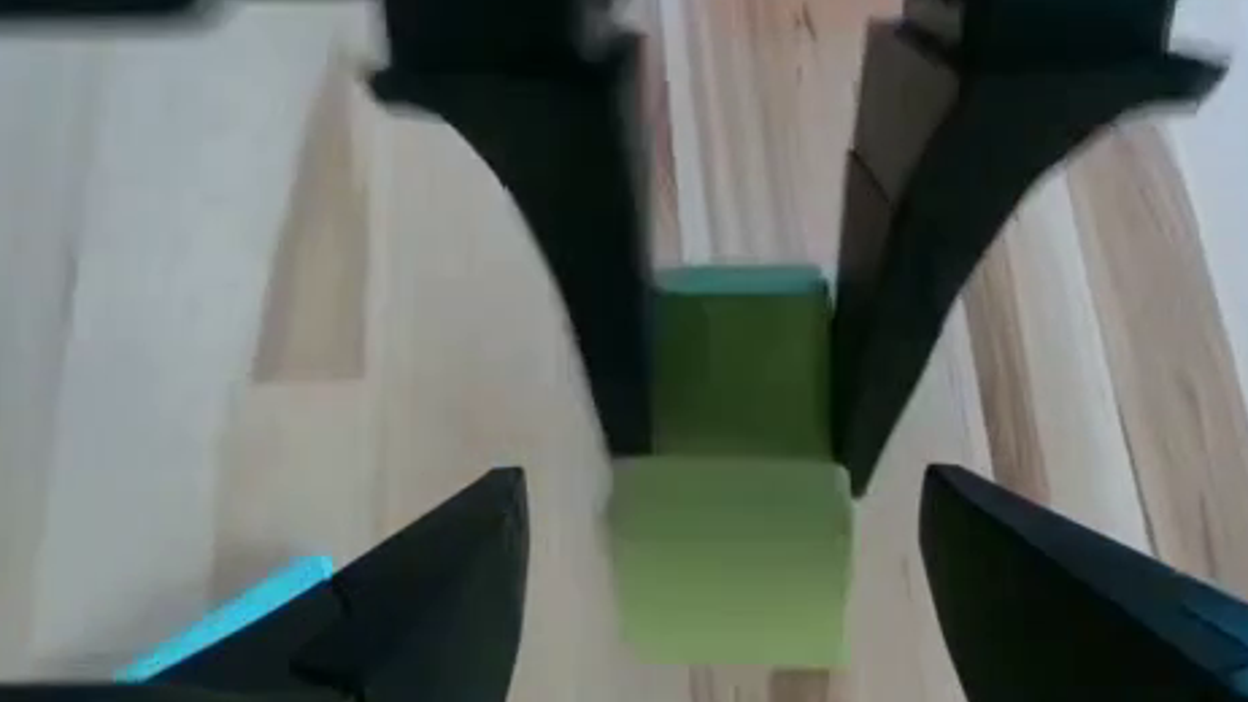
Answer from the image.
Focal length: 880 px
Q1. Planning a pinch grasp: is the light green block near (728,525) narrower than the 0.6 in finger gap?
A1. no

